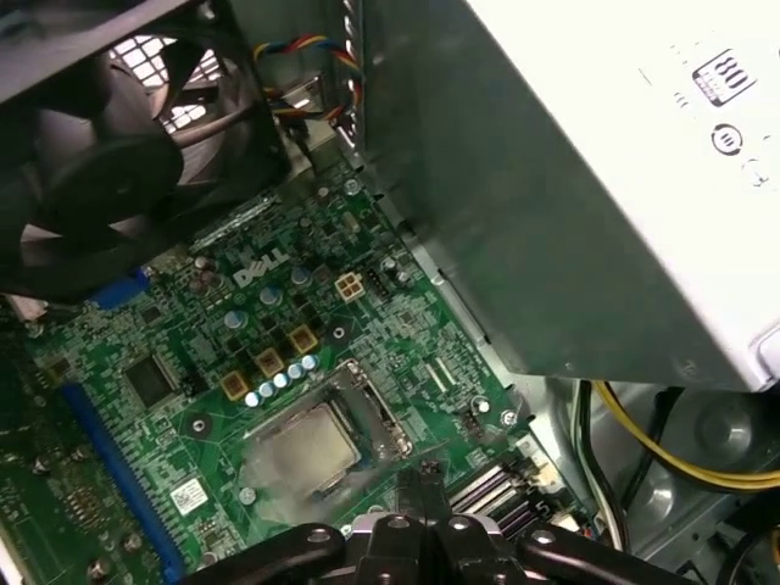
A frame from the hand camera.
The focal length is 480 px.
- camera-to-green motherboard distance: 0.22 meters
